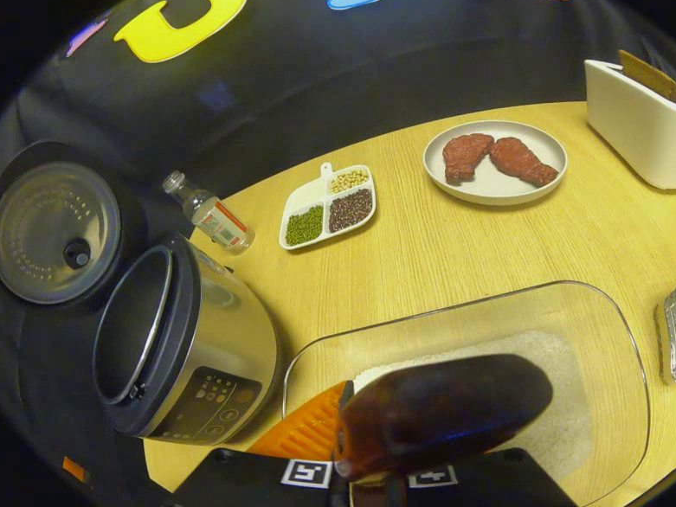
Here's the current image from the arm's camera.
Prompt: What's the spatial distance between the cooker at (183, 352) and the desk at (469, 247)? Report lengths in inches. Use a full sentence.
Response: distance from the cooker at (183, 352) to the desk at (469, 247) is roughly 12.0 inches

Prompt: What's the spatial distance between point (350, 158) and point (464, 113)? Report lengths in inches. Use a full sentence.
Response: distance from point (350, 158) to point (464, 113) is roughly 12.1 inches

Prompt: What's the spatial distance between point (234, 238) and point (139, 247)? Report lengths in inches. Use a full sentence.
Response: distance from point (234, 238) to point (139, 247) is roughly 7.5 inches

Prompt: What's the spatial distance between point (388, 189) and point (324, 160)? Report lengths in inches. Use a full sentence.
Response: distance from point (388, 189) to point (324, 160) is roughly 9.1 inches

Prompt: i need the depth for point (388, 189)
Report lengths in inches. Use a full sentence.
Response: From where the picture was taken, point (388, 189) is about 16.6 inches away.

